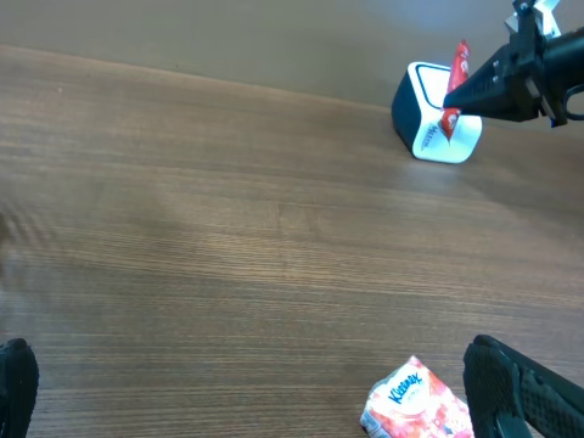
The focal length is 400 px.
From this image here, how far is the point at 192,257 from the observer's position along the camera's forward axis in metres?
0.31

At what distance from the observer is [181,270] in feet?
0.98

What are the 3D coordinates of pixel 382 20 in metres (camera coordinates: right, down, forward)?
(0.126, -0.278, 0.562)

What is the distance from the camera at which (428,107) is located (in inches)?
20.09

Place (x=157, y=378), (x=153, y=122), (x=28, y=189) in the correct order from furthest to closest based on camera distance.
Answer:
(x=153, y=122)
(x=28, y=189)
(x=157, y=378)

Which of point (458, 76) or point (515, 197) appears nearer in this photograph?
point (458, 76)

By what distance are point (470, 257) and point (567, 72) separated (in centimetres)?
18.5

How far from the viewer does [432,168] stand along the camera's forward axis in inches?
20.65

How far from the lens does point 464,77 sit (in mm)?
468

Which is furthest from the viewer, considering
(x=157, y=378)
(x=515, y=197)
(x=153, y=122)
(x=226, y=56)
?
(x=226, y=56)

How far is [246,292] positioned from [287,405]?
0.09m

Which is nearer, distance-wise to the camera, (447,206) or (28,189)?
(28,189)

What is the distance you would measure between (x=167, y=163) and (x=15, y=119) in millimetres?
168

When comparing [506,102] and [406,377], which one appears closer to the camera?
[406,377]

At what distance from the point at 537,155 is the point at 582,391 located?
2.195ft

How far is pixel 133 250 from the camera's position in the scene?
301 mm

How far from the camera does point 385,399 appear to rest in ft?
0.76

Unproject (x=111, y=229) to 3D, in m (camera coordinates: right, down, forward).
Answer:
(-0.148, 0.009, 0.312)

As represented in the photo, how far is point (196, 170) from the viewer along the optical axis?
398 millimetres

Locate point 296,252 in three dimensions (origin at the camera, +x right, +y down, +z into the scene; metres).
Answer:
(0.003, 0.029, 0.346)

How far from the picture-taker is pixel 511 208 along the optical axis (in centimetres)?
49.6

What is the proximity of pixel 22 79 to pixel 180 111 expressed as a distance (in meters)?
0.19

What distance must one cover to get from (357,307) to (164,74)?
428mm
